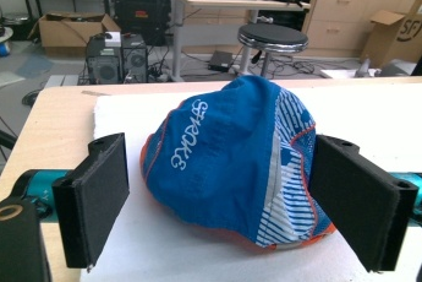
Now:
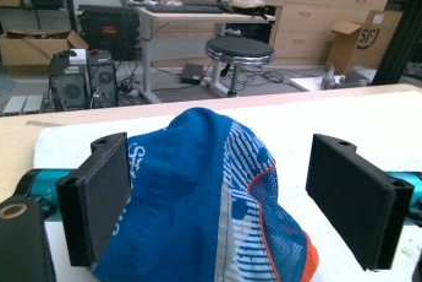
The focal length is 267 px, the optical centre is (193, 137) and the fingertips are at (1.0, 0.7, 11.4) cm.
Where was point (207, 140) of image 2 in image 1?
[259, 100]
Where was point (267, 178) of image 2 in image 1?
[307, 136]
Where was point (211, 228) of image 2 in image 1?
[264, 164]
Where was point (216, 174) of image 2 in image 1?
[269, 123]
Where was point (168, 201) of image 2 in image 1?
[227, 146]
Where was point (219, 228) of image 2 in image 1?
[270, 165]
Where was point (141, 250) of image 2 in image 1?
[205, 180]
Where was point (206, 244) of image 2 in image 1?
[259, 176]
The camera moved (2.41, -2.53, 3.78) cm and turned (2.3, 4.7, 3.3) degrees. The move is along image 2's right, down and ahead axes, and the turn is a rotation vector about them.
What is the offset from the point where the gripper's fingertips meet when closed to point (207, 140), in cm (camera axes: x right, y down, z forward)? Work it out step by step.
Same point in image 1: (259, 100)
Lens distortion: small
Without the rotation = (259, 100) rotated by (-2.3, -4.7, -3.3) degrees = (234, 108)
Shift in y = 108 - 140 = -32 px
Pixels from centre = 108 - 137 = -29 px
Depth = (focal length × move down - pixels from centre × move ahead) / shift = (267 × (-2.53) - (-29) × 3.78) / (-32) = (-675.51 - (-109.62)) / (-32) = -565.89 / (-32) = 17.7 cm
Right of the camera = (x - centre x) × depth / focal length = (207 - 193) × 17.7 / 267 = 0.9 cm
Down from the camera = (y - centre y) × depth / focal length = (140 - 137) × 17.7 / 267 = 0.2 cm
Offset = (right, down, depth) - fingertips = (0.9, 0.2, 17.7) - (1.0, 0.7, 11.4) = (-0.1, -0.5, 6.3) cm
Would the fingertips close on that exact spot? no
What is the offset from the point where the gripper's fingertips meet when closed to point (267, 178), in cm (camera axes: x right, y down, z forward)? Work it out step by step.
Same point in image 1: (307, 136)
Lens distortion: small
Without the rotation = (307, 136) rotated by (-2.3, -4.7, -3.3) degrees = (282, 141)
Shift in y = 141 - 178 = -37 px
Pixels from centre = 141 - 137 = 4 px
Depth = (focal length × move down - pixels from centre × move ahead) / shift = (267 × (-2.53) - 4 × 3.78) / (-37) = (-675.51 - 15.12) / (-37) = -690.63 / (-37) = 18.7 cm
Right of the camera = (x - centre x) × depth / focal length = (267 - 193) × 18.7 / 267 = 5.2 cm
Down from the camera = (y - centre y) × depth / focal length = (178 - 137) × 18.7 / 267 = 2.9 cm
Offset = (right, down, depth) - fingertips = (5.2, 2.9, 18.7) - (1.0, 0.7, 11.4) = (4.2, 2.2, 7.3) cm
Would the fingertips close on that exact spot? no
